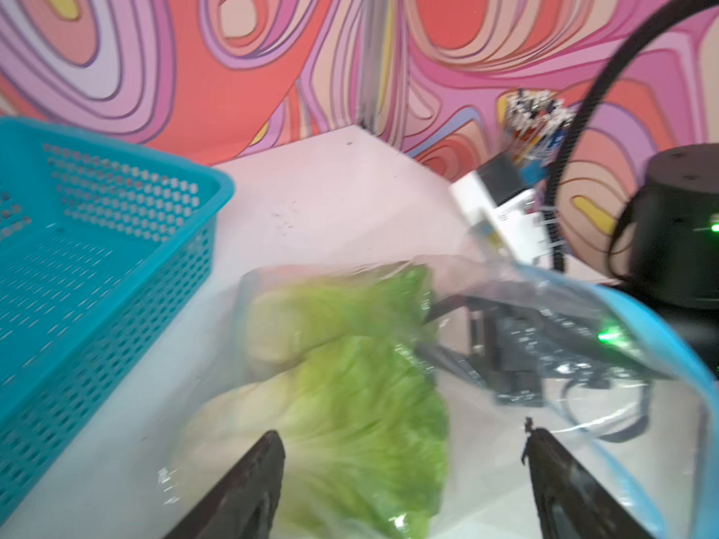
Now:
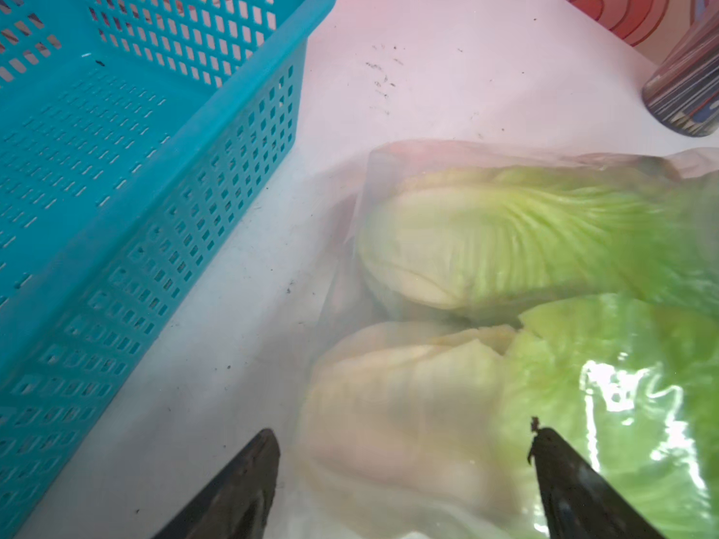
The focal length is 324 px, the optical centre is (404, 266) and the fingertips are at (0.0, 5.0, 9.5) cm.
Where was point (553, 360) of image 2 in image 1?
[318, 375]
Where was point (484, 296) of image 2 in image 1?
[297, 351]
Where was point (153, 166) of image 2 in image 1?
[100, 299]
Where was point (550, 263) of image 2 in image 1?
[329, 325]
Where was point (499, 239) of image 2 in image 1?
[304, 317]
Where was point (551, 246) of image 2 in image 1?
[330, 316]
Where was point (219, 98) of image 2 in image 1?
[155, 253]
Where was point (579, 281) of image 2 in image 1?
[342, 332]
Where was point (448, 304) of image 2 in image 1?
[281, 359]
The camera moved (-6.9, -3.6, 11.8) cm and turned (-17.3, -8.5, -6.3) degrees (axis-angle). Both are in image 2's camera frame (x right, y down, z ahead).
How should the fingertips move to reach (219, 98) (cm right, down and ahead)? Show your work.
Match in image 1: (155, 253)
Lens distortion: small, but non-square pixels can throw off triangulation
Depth ~ 13.7 cm
Right of the camera ~ -7.8 cm
Down from the camera ~ -6.7 cm
Offset = (right, down, depth) - fingertips = (-7.8, -6.7, 13.7) - (0.0, 5.0, 9.5) = (-7.8, -11.7, 4.2) cm
If I closed now, would that point be between the fingertips? no
